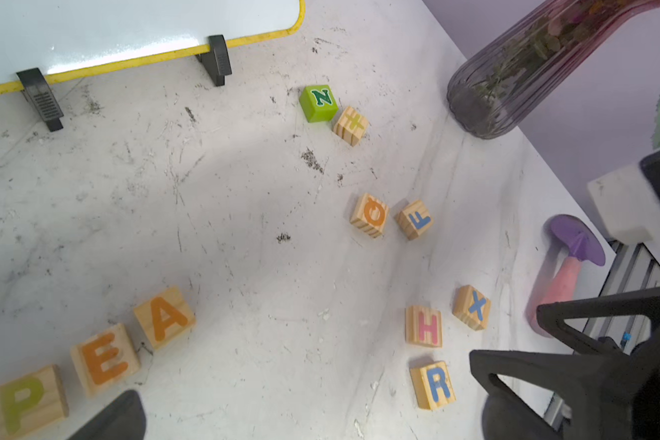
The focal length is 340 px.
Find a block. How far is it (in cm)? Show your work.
Position in the image: (162, 317)
Opposite edges: (153, 297), (176, 337)
Span in the image = sqrt((176 - 153)^2 + (337 - 297)^2) = 46 px
Real span: about 2.9 cm
Distance from the camera = focal length * real span / span in the image = 340 * 2.9 / 46 = 21.4 cm
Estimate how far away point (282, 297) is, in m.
0.27
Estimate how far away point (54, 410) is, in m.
0.19
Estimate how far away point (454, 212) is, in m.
0.39
